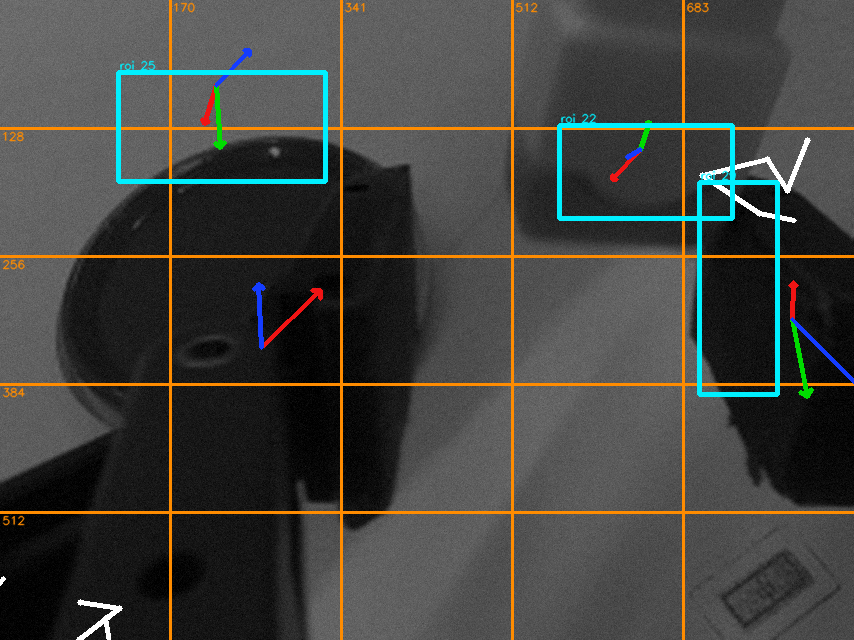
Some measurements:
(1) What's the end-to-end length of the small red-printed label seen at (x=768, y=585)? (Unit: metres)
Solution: 0.022
